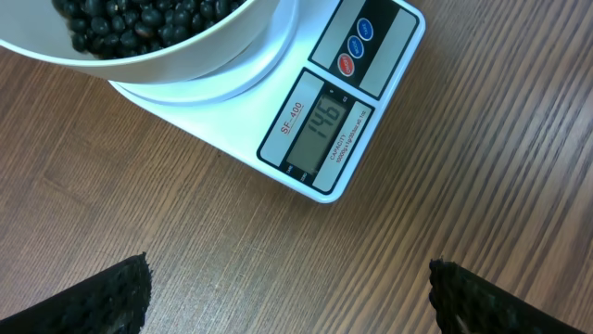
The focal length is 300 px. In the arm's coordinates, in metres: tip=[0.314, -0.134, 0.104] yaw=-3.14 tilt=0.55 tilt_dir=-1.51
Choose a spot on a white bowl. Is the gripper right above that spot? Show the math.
White bowl: at (33, 28)
Going straight down, the gripper lands at: (301, 231)
Offset right in the image ≈ -0.134 m
Offset up in the image ≈ 0.107 m
Image right, in the arm's axes = (cos(yaw), sin(yaw)) = (cos(-3.14), sin(-3.14)) = (-1.000, -0.002)
Image up, in the arm's axes = (-sin(yaw), cos(yaw)) = (0.002, -1.000)
Move = offset right · image right + offset up · image up = -0.134 · (-1.000, -0.002) + 0.107 · (0.002, -1.000) = (0.134, -0.107) m
Target = tip + move = (0.314, -0.134) + (0.134, -0.107) = (0.448, -0.241) m
Length of the move = √(0.134² + (-0.107)²) = 0.171 m
Lined up (within 0.02 m)? 0.171 ≥ 0.02, so no
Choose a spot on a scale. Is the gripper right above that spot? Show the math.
Scale: at (287, 108)
Going straight down, the gripper lands at: (301, 231)
Offset right in the image ≈ -0.009 m
Offset up in the image ≈ 0.082 m
Image right, in the arm's axes = (cos(yaw), sin(yaw)) = (cos(-3.14), sin(-3.14)) = (-1.000, -0.002)
Image up, in the arm's axes = (-sin(yaw), cos(yaw)) = (0.002, -1.000)
Move = offset right · image right + offset up · image up = -0.009 · (-1.000, -0.002) + 0.082 · (0.002, -1.000) = (0.009, -0.082) m
Target = tip + move = (0.314, -0.134) + (0.009, -0.082) = (0.323, -0.216) m
Length of the move = √(0.009² + (-0.082)²) = 0.082 m
Lined up (within 0.02 m)? 0.082 ≥ 0.02, so no
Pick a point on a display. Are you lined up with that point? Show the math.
Display: at (326, 116)
Going straight down, the gripper lands at: (301, 231)
Offset right in the image ≈ 0.016 m
Offset up in the image ≈ 0.078 m
Image right, in the arm's axes = (cos(yaw), sin(yaw)) = (cos(-3.14), sin(-3.14)) = (-1.000, -0.002)
Image up, in the arm's axes = (-sin(yaw), cos(yaw)) = (0.002, -1.000)
Move = offset right · image right + offset up · image up = 0.016 · (-1.000, -0.002) + 0.078 · (0.002, -1.000) = (-0.016, -0.078) m
Target = tip + move = (0.314, -0.134) + (-0.016, -0.078) = (0.298, -0.212) m
Length of the move = √((-0.016)² + (-0.078)²) = 0.080 m
Lined up (within 0.02 m)? 0.080 ≥ 0.02, so no
